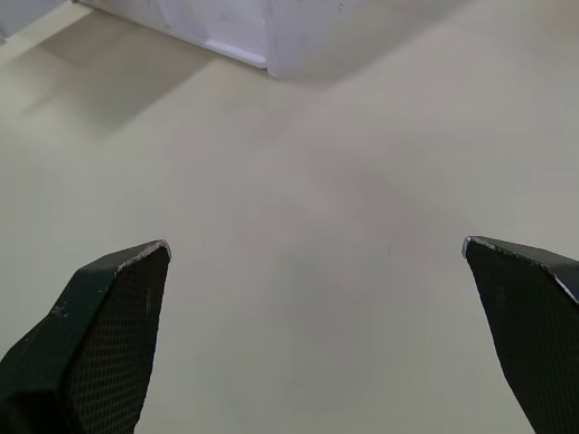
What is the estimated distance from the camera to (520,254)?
0.08 metres

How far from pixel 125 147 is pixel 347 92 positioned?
0.15 m

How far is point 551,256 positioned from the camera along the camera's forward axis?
79mm

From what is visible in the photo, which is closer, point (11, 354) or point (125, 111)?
point (11, 354)

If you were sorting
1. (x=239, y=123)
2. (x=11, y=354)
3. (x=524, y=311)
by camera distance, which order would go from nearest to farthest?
(x=11, y=354) < (x=524, y=311) < (x=239, y=123)

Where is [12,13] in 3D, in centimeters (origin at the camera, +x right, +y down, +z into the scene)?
(-18.0, -13.2, 28.1)

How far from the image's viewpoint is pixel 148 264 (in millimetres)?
88

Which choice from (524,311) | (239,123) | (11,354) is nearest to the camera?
(11,354)

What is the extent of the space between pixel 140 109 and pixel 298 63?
0.12 m

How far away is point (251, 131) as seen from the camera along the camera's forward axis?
0.949 ft

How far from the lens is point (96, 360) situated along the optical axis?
62 mm

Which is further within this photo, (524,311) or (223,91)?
(223,91)

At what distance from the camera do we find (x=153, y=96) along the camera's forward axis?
0.33 m

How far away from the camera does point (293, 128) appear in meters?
0.28

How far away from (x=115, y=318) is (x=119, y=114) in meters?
0.28

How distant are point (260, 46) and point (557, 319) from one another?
0.919 ft

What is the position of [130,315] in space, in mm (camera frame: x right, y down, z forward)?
(-27, 17, 75)

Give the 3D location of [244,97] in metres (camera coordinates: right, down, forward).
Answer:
(-0.031, -0.084, 0.310)

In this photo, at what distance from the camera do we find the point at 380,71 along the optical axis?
1.001 ft

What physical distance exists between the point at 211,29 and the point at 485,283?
0.986 feet

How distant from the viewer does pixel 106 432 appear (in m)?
0.07

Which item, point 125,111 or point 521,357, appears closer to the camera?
point 521,357

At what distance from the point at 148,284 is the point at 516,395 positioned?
0.07 metres
